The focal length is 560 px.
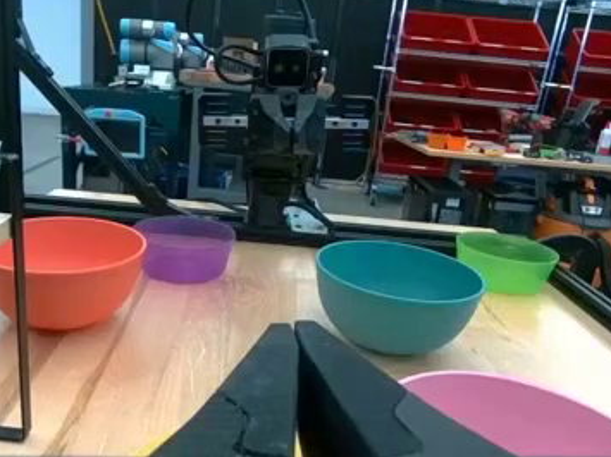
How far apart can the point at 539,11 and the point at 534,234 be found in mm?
2391

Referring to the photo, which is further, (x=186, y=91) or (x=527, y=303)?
(x=186, y=91)

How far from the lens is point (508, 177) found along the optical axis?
3.29 m

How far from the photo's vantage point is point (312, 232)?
76.8 cm

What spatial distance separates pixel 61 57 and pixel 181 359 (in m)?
4.77

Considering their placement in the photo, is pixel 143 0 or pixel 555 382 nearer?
pixel 555 382

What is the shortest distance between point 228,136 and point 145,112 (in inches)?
87.35

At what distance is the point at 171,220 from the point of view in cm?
65.7

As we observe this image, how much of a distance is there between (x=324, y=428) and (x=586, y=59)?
5256 mm

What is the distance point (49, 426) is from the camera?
337 millimetres

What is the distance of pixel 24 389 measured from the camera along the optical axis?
32.3cm

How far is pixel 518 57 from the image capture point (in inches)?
181.63

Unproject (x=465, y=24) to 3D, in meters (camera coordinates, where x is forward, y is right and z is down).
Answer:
(4.581, 1.223, -1.581)

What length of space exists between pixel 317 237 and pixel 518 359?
31.5cm

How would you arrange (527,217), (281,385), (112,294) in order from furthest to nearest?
(527,217) > (112,294) > (281,385)

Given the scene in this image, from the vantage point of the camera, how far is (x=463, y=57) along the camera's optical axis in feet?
15.03

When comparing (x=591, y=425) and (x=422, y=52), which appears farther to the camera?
(x=422, y=52)

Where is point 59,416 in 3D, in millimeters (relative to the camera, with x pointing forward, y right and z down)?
(350, -164, 126)

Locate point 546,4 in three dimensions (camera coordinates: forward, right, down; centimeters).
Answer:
(468.0, 185.7, -174.9)

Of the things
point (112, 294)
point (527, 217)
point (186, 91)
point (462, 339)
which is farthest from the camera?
point (527, 217)

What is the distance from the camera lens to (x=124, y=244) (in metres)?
0.52

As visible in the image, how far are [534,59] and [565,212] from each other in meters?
1.93

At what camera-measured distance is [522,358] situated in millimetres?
529
